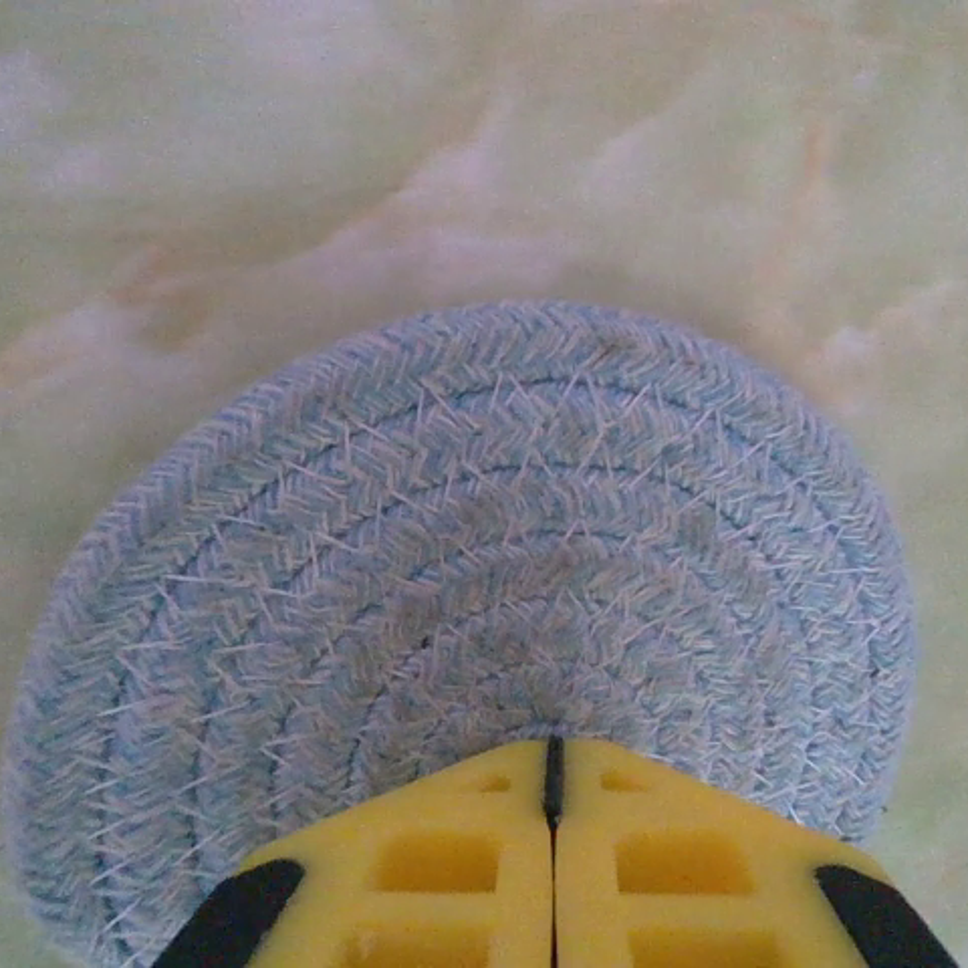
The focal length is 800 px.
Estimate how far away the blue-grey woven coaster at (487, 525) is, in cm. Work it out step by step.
True span ≈ 10.0 cm
Opposite edges: (20, 686), (892, 532)
Span in pixels = √((892 − 20)² + (686 − 532)²) = 885 px
Depth = focal length × true span / span in pixels = 800 × 10.0 / 885 = 9.0 cm
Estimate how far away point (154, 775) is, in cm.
8.2
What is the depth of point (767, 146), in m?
0.092
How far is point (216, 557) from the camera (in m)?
0.080
